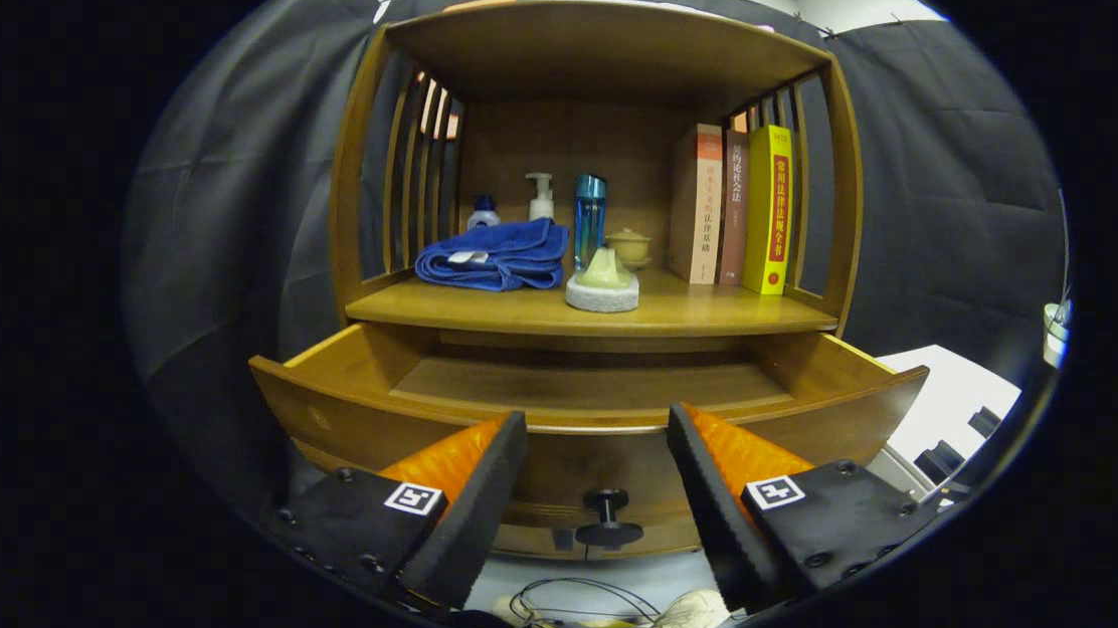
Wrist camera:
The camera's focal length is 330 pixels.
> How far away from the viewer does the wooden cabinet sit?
Roughly 17.8 inches
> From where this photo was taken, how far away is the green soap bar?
Roughly 13.1 inches
